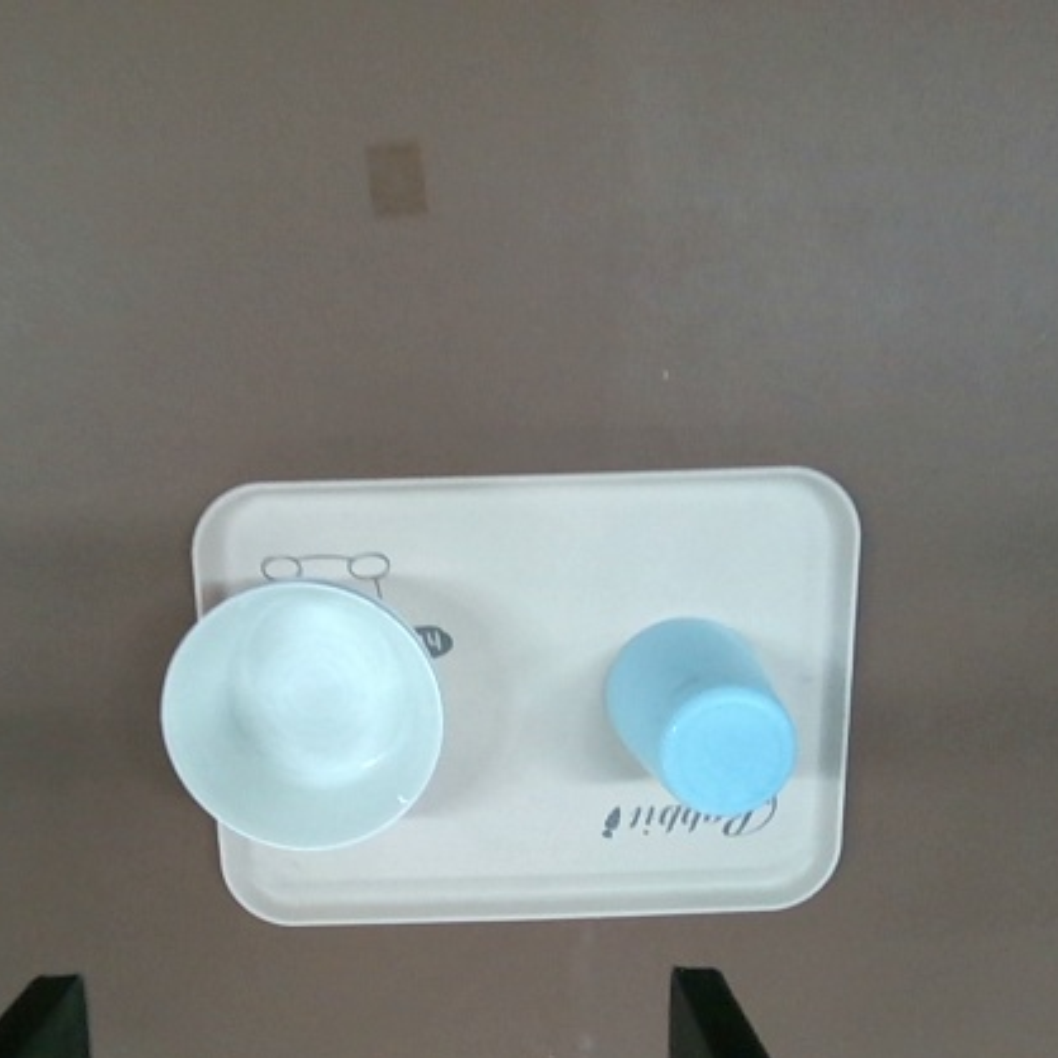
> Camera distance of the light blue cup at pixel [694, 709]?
About 38.6cm
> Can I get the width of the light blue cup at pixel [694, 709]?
About 6.3cm
